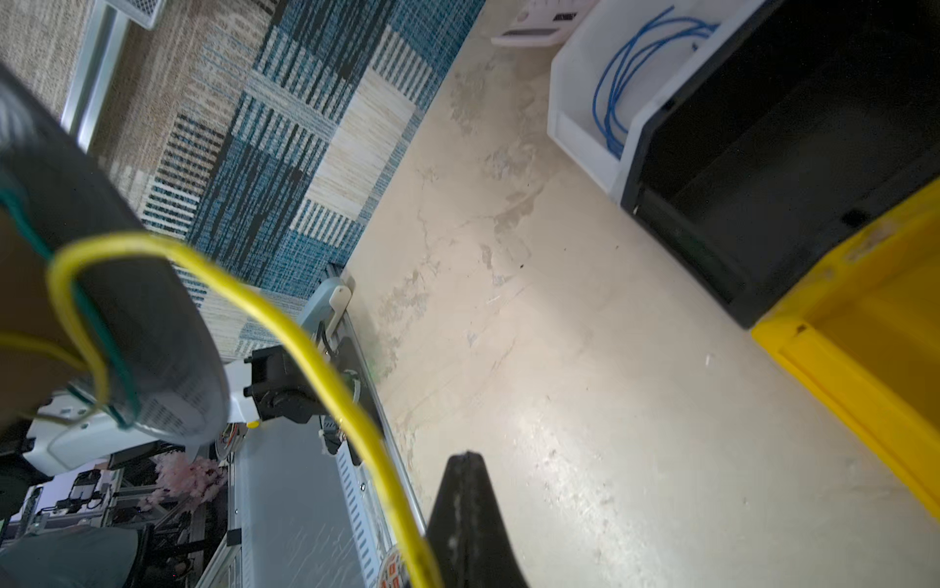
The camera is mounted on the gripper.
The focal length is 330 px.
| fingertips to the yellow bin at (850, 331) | 9 inches |
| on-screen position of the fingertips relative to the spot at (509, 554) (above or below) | above |
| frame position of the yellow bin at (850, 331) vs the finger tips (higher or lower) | higher |
